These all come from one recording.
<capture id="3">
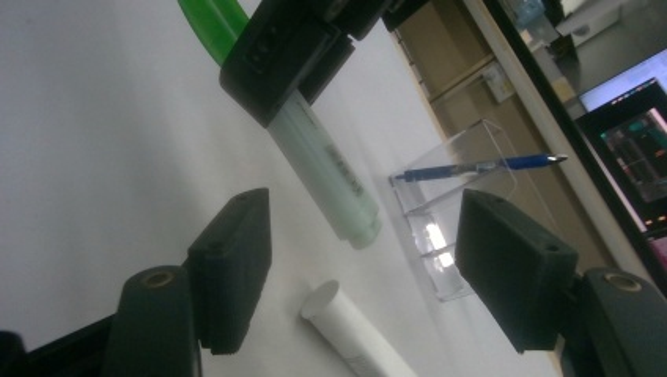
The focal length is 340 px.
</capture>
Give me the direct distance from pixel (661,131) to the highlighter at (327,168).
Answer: 223.2 centimeters
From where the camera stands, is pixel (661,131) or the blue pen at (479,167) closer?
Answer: the blue pen at (479,167)
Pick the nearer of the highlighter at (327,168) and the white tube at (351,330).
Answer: the highlighter
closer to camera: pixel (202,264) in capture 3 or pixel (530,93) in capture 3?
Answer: pixel (202,264) in capture 3
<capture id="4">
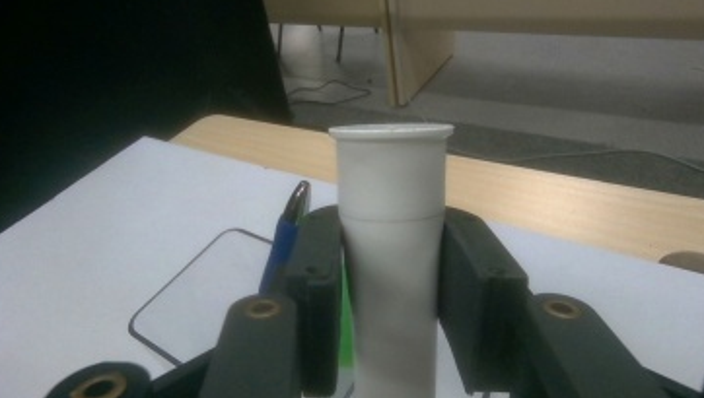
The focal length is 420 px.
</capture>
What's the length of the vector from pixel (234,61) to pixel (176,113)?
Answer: 23.6 centimeters
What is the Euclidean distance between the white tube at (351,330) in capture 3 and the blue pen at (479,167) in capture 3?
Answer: 17.2 centimeters
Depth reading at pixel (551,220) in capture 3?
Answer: 29.4 centimeters
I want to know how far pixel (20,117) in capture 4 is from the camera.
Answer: 71.8 centimeters
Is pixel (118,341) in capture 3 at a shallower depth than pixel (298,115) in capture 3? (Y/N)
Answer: Y
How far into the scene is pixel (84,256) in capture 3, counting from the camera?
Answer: 13.1 centimeters
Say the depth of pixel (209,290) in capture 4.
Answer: 18.6 centimeters
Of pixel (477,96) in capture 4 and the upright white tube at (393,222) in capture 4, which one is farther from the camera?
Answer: pixel (477,96) in capture 4
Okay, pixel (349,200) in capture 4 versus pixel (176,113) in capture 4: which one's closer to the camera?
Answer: pixel (349,200) in capture 4
